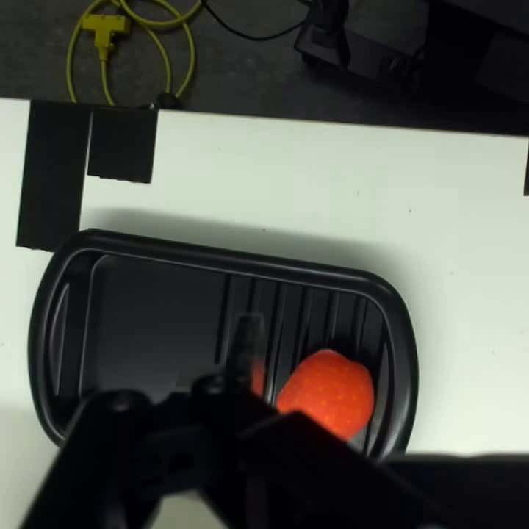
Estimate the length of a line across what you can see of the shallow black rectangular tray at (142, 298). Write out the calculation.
Real span ~ 25.3 cm
Edges: (30, 334), (415, 351)
Apparent span = sqrt((415 - 30)**2 + (351 - 334)**2) = 385 px
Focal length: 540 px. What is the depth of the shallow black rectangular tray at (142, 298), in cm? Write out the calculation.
Distance = focal length * real span / apparent span = 540 * 25.3 / 385 = 35.5 cm
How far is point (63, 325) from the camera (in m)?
0.371
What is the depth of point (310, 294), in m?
0.350
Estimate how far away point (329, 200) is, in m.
0.345
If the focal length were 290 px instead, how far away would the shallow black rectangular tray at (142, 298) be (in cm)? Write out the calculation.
Distance = focal length * real span / apparent span = 290 * 25.3 / 385 = 19.1 cm
